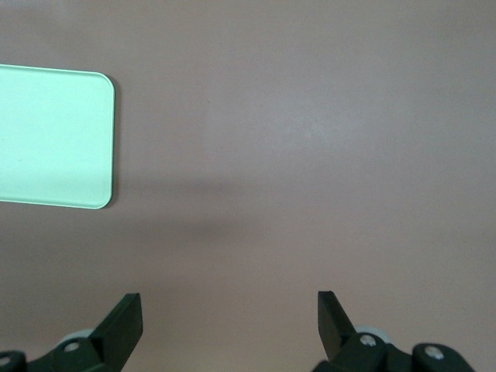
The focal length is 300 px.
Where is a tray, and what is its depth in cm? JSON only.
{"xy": [56, 111], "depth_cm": 58.5}
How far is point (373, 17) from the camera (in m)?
0.546
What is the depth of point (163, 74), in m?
0.571
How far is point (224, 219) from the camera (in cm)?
60.7
